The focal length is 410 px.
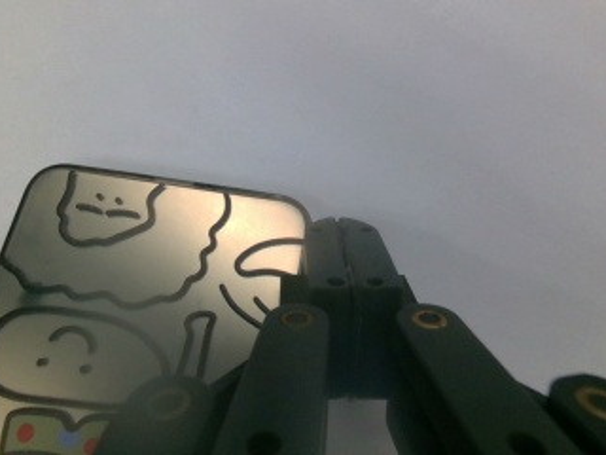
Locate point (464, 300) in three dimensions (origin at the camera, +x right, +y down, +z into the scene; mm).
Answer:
(43, 19, 108)

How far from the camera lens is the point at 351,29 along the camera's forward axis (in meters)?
0.13

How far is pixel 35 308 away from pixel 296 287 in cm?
5.4

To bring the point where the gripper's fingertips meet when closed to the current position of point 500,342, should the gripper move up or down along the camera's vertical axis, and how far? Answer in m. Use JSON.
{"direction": "down", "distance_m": 0.023}

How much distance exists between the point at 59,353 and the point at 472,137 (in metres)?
0.12

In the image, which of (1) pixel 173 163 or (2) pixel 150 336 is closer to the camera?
(2) pixel 150 336

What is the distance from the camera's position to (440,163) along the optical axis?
118 millimetres

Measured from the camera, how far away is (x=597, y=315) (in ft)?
0.35

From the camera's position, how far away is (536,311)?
4.20 inches

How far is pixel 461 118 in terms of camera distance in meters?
0.12

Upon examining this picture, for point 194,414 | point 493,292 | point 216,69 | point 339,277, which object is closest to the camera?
point 194,414

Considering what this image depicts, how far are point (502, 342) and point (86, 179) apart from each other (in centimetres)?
10.9

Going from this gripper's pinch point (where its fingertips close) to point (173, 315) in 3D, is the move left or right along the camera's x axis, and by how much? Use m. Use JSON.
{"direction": "left", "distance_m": 0.035}

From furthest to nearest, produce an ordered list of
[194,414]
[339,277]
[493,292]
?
[493,292]
[339,277]
[194,414]

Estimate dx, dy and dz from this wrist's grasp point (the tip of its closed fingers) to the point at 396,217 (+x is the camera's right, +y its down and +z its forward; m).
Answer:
(0.018, -0.009, 0.002)

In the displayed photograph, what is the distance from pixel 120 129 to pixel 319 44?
0.07 meters

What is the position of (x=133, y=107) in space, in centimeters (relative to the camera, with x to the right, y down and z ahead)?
(-5.2, -3.7, 12.6)

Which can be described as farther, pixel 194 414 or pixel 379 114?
pixel 379 114

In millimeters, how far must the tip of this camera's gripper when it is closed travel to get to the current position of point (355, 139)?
34

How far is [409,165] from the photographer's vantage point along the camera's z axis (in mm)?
118

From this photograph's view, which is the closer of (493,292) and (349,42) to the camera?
(493,292)

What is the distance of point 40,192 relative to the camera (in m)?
0.09

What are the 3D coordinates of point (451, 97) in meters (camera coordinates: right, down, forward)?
(0.045, -0.039, 0.123)

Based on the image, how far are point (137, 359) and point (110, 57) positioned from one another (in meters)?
0.10

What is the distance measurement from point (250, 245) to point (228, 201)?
1.1 centimetres

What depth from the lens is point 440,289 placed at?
109 millimetres

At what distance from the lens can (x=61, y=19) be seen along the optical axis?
0.14 metres
